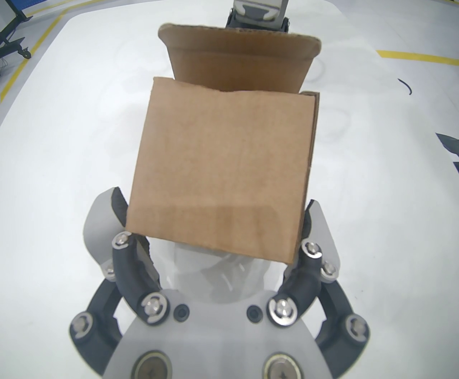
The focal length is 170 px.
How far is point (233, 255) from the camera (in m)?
0.14
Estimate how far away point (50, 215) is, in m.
0.16
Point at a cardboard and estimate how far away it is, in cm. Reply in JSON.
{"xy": [222, 169], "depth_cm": 8.3}
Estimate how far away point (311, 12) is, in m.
0.32
